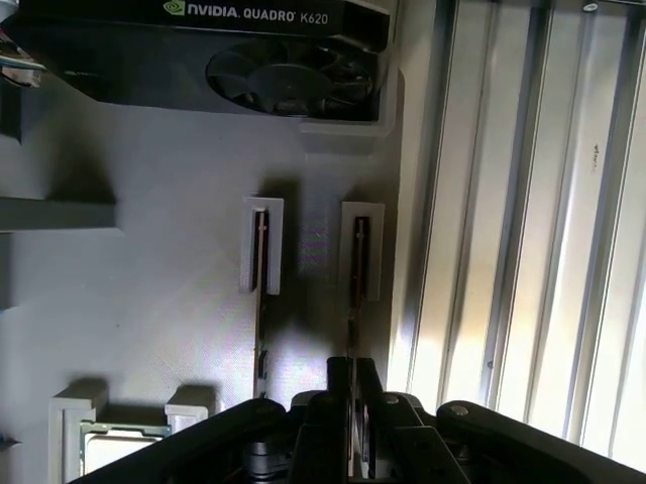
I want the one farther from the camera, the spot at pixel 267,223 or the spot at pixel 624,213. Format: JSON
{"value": "spot at pixel 624,213"}
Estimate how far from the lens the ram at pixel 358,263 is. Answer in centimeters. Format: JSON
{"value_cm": 14.9}
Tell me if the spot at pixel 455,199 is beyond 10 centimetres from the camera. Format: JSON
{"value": true}
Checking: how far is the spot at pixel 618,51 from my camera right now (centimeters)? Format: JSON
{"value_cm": 16.1}
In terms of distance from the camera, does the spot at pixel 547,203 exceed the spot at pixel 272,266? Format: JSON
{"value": true}
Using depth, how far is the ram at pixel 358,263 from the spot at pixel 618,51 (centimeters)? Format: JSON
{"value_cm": 13.8}
